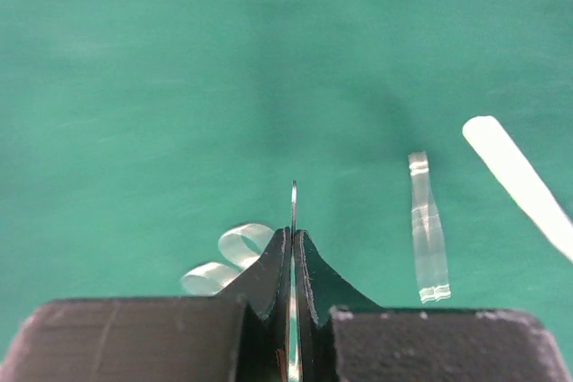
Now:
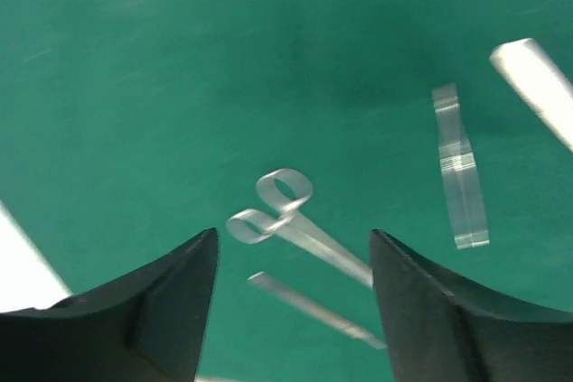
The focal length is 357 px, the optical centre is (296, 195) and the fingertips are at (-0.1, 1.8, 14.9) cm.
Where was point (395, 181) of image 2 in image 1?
[366, 238]
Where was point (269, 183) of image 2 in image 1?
[233, 240]
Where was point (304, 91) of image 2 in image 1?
[278, 149]
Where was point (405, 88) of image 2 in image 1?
[382, 152]
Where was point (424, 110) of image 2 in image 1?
[399, 173]
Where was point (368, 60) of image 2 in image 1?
[347, 123]
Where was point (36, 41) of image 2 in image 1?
out of view
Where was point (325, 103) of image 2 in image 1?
[300, 161]
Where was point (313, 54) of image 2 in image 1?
[290, 114]
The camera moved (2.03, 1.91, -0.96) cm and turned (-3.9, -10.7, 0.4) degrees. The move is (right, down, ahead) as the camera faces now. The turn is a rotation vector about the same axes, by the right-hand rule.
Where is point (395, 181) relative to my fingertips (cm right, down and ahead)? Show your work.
Same point in image 1: (366, 238)
Lens distortion: small
With the camera's turn undone = (366, 238) rotated by (3.9, 10.7, -0.4) degrees = (438, 214)
Disparity in x = 438 - 395 = 43 px
Pixels from centre = 438 - 296 = 142 px
Depth = (focal length * move right - pixels from centre * move ahead) / disparity = (357 * 2.03 - 142 * (-0.96)) / 43 = (724.71 - (-136.32)) / 43 = 861.03 / 43 = 20.0 cm
Right of the camera = (x - centre x) * depth / focal length = (395 - 296) * 20.0 / 357 = 5.5 cm
Down from the camera = (y - centre y) * depth / focal length = (181 - 195) * 20.0 / 357 = -0.8 cm
Offset = (right, down, depth) - fingertips = (5.5, -0.8, 20.0) - (-0.1, 1.8, 14.9) = (5.6, -2.6, 5.1) cm
If I closed now, would that point be between the fingertips? no
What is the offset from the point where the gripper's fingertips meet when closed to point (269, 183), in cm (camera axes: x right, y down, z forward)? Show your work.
Same point in image 1: (233, 240)
Lens distortion: small
With the camera's turn undone = (233, 240) rotated by (3.9, 10.7, -0.4) degrees = (301, 215)
Disparity in x = 301 - 269 = 32 px
Pixels from centre = 301 - 296 = 5 px
Depth = (focal length * move right - pixels from centre * move ahead) / disparity = (357 * 2.03 - 5 * (-0.96)) / 32 = (724.71 - (-4.8)) / 32 = 729.51 / 32 = 22.8 cm
Right of the camera = (x - centre x) * depth / focal length = (269 - 296) * 22.8 / 357 = -1.7 cm
Down from the camera = (y - centre y) * depth / focal length = (183 - 195) * 22.8 / 357 = -0.8 cm
Offset = (right, down, depth) - fingertips = (-1.7, -0.8, 22.8) - (-0.1, 1.8, 14.9) = (-1.6, -2.6, 7.9) cm
If I closed now, would that point be between the fingertips? no
